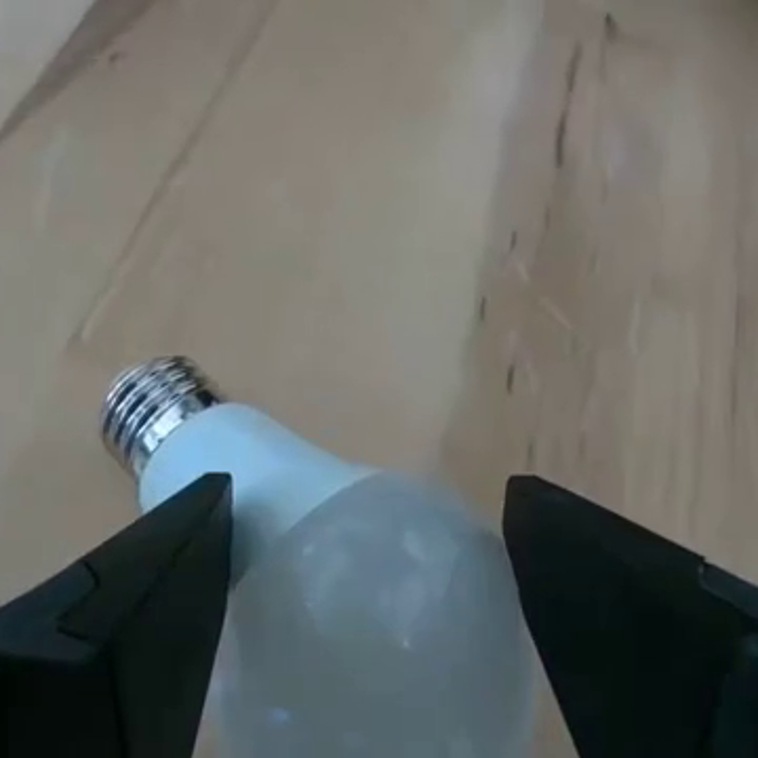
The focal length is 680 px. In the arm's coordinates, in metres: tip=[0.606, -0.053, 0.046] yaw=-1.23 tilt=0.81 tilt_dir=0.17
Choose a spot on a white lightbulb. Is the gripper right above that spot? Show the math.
White lightbulb: at (346, 580)
Spot straight below the gripper: (372, 503)
Gap right in the picture ≈ -0.004 m
Gap up in the picture ≈ -0.012 m
Picture right, in the arm's axes = (cos(yaw), sin(yaw)) = (cos(-1.23), sin(-1.23)) = (0.334, -0.942)
Picture up, in the arm's axes = (-sin(yaw), cos(yaw)) = (0.942, 0.334)
Move = gap right × picture right + gap up × picture up = -0.004 × (0.334, -0.942) + (-0.012) × (0.942, 0.334) = (-0.013, 0.000) m
New position = tip + move = (0.606, -0.053) + (-0.013, 0.000) = (0.593, -0.053) m
Length of the move = √((-0.013)² + 0.000²) = 0.013 m
Lined up (within 0.02 m)? 0.013 < 0.02, so yes
